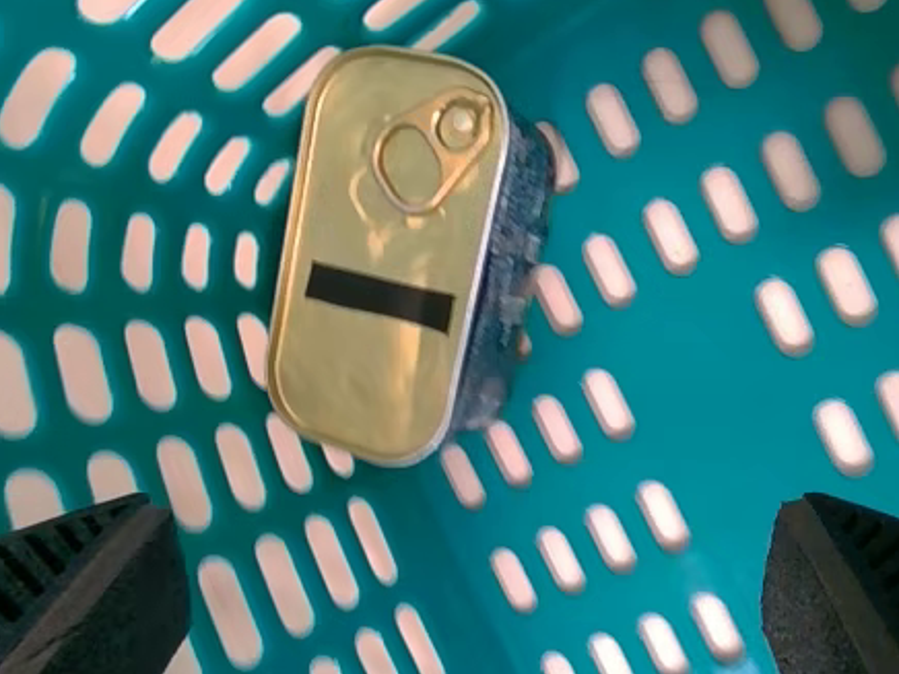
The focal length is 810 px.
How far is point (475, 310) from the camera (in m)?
0.202
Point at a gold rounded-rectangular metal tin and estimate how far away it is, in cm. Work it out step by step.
Location: (382, 262)
Edge pixels: (343, 447), (422, 53)
Size in pixels = √((422 − 343)² + (447 − 53)²) = 402 px
True size ≈ 10.1 cm
Depth = focal length × true size ÷ size in pixels = 810 × 10.1 ÷ 402 = 20.4 cm
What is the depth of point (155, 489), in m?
0.184
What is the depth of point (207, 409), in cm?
20.5
